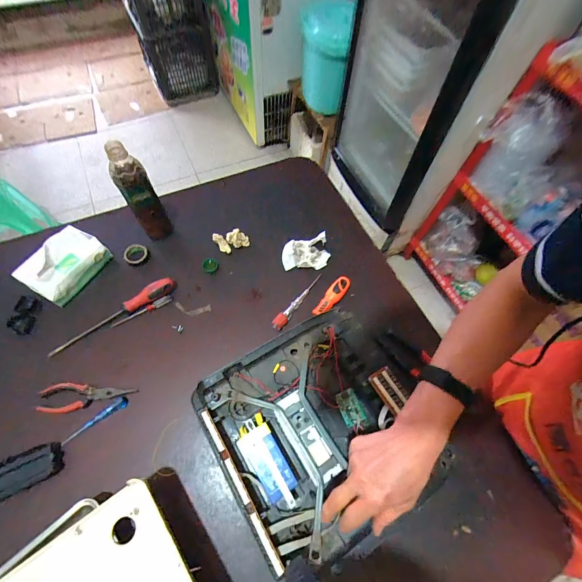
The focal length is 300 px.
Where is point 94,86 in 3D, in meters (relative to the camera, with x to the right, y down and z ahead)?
(-1.401, -1.456, 2.187)

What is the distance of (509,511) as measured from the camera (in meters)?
0.48

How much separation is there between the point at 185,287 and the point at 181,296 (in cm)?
2.2

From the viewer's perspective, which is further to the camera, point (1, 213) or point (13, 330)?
point (1, 213)

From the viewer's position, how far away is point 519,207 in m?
1.03

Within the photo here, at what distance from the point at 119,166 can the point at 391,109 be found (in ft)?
3.60

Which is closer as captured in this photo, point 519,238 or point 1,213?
point 519,238

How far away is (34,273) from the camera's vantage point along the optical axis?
1.876 ft

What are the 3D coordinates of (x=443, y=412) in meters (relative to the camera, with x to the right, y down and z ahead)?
(0.184, 0.147, 0.354)

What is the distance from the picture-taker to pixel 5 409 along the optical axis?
0.51 m

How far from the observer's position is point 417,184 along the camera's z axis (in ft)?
3.94

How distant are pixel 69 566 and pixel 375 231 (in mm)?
1430

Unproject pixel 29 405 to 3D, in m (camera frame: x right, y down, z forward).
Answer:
(-0.458, 0.203, 0.519)

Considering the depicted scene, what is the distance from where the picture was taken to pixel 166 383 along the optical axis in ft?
1.81

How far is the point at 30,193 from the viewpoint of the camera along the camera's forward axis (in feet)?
6.04

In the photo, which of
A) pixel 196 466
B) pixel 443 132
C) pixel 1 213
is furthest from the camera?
pixel 1 213

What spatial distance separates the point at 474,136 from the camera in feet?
3.37

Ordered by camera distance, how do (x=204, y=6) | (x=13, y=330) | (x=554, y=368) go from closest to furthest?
(x=554, y=368), (x=13, y=330), (x=204, y=6)

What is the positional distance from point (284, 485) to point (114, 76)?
8.834ft

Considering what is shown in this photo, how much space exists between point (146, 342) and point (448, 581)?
62.9 cm

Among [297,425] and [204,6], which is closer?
[297,425]

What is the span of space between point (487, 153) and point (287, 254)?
83.9 cm

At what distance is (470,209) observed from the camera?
1.24 metres
